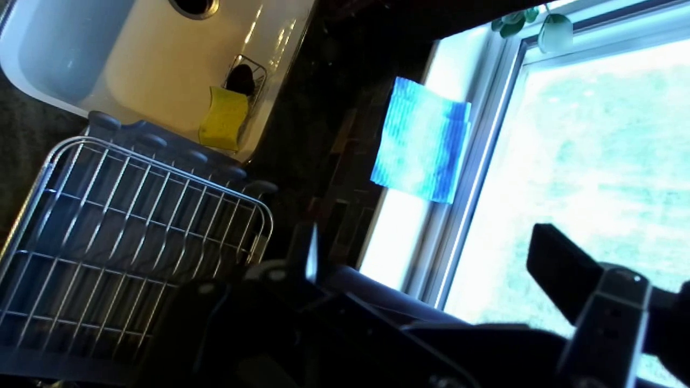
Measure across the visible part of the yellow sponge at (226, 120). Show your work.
Physical span ≈ 6.7 cm
Opposite edges: (206, 115), (241, 124)
Span in pixels = √((241 − 206)² + (124 − 115)²) = 36 px
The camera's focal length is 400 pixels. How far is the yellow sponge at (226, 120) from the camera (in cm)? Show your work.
Distance from the camera = focal length × physical span ÷ span in pixels = 400 × 6.7 ÷ 36 = 74.4 cm
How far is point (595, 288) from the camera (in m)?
0.116
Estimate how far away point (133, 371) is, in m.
0.596
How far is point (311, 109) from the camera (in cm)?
81.3
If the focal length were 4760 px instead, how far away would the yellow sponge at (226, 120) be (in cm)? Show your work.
Distance from the camera = focal length × physical span ÷ span in pixels = 4760 × 6.7 ÷ 36 = 885.9 cm
